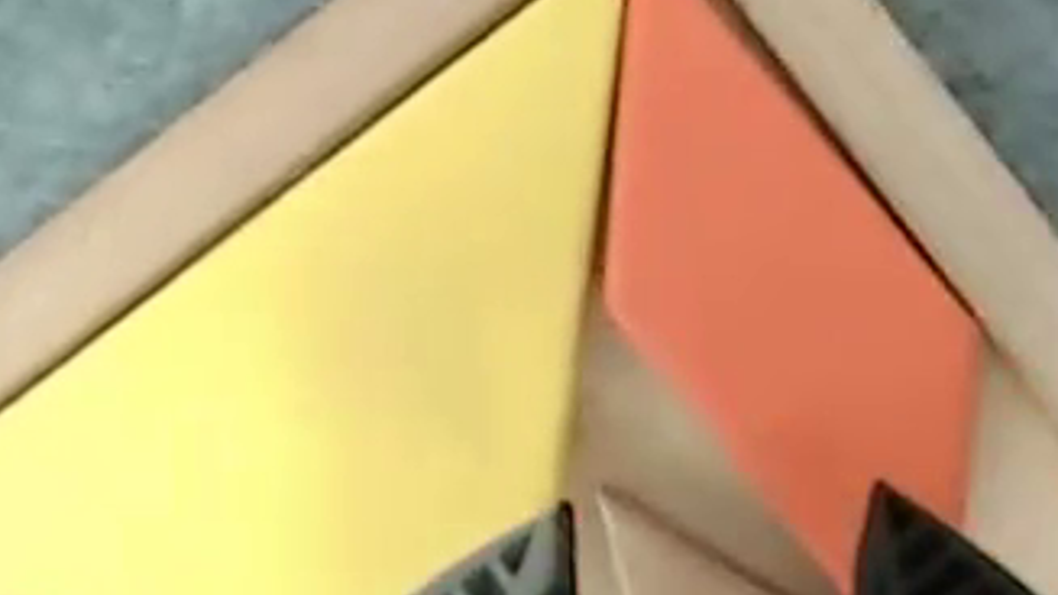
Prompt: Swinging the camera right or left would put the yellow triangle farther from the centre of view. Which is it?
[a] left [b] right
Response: [b]

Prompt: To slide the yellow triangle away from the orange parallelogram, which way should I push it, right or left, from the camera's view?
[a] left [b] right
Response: [a]

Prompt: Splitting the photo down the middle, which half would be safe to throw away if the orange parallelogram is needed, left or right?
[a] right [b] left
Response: [b]

